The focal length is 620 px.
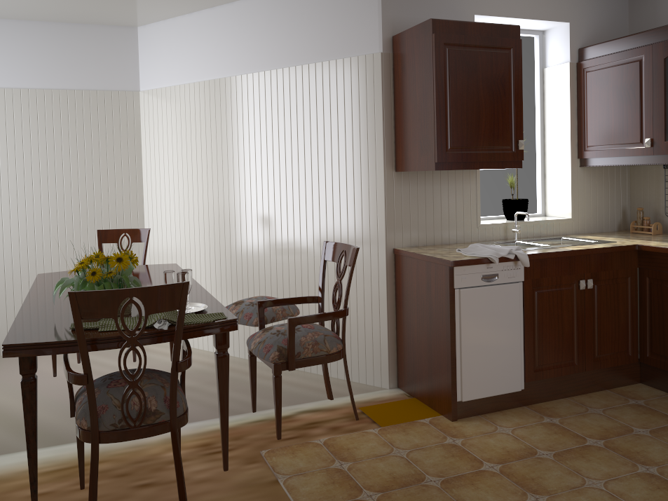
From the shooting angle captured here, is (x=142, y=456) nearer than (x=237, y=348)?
Yes

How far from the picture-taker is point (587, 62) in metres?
3.90

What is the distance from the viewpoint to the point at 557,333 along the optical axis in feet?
11.1

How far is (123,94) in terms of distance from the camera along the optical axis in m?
4.70

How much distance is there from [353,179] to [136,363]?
2008 millimetres

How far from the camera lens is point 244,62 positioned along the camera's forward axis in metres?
4.08

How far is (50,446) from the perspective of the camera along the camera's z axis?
3.03 metres

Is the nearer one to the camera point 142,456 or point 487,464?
point 487,464

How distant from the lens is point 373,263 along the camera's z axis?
3.66m

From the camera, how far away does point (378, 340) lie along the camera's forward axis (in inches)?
145

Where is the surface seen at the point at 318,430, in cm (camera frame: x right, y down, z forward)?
(-8, 88, 314)

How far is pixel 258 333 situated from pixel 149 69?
9.35 feet

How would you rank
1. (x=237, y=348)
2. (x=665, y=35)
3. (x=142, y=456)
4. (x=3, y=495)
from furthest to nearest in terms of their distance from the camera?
(x=237, y=348) → (x=665, y=35) → (x=142, y=456) → (x=3, y=495)

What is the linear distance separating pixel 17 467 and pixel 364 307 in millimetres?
1922

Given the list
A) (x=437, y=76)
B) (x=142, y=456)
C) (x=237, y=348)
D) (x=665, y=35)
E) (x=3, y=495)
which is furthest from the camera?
(x=237, y=348)

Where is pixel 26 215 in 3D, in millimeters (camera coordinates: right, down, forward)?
(-2271, -259, 4553)

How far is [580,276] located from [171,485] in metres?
2.30

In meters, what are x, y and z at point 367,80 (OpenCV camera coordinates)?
(0.20, -0.99, 3.53)

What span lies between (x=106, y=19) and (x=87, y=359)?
344 cm

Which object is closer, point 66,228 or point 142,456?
point 142,456

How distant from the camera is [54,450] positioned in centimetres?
299

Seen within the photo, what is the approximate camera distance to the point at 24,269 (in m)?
4.59

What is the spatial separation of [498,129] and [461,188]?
558mm
